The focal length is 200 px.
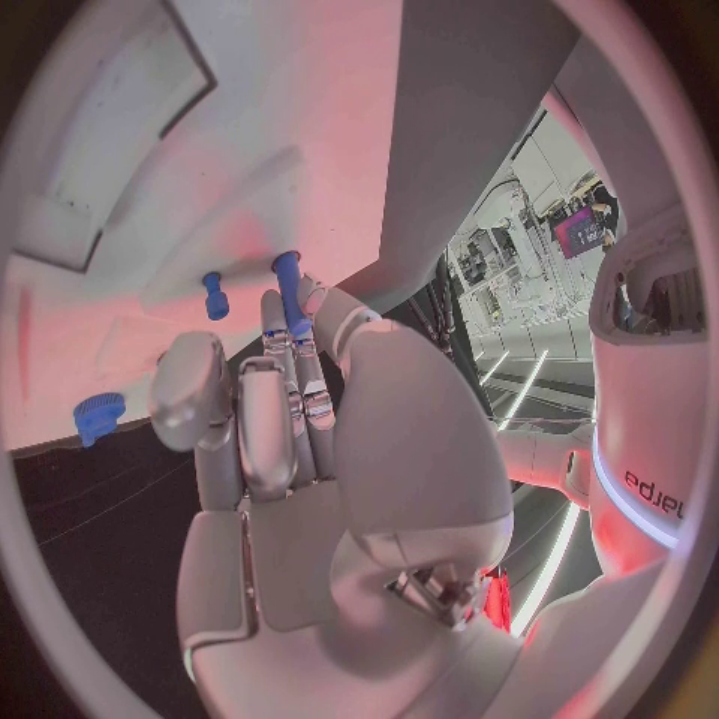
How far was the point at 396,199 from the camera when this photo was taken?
139 millimetres

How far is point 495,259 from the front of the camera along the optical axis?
2595mm

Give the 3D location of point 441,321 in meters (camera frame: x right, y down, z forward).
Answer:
(0.306, -0.105, 0.653)

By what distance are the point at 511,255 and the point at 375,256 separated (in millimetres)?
3514

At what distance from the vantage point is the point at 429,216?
7.47 inches

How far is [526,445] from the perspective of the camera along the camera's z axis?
1.030 feet

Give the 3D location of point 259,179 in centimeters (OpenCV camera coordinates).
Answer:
(-4.0, -6.3, 6.9)

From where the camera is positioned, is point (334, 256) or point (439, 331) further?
point (439, 331)

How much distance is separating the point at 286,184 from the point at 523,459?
50.5 cm

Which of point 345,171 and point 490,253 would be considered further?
point 490,253

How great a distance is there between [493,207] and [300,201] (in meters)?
2.541

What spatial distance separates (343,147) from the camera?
0.077 meters

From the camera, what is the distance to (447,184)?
0.148 m

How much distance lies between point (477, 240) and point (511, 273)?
0.712m

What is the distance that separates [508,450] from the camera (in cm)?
34.6

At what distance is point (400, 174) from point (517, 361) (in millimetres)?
4694

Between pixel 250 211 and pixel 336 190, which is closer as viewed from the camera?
pixel 250 211

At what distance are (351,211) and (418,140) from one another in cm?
5.9

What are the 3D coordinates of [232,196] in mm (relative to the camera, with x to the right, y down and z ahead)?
(-52, -56, 68)

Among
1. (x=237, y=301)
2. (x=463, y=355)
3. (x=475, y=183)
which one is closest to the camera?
(x=237, y=301)

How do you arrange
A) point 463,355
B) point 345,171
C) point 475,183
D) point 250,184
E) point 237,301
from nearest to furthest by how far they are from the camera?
point 250,184 → point 345,171 → point 237,301 → point 475,183 → point 463,355

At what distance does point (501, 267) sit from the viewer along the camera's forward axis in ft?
8.486

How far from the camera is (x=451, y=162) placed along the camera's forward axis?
12.0 centimetres
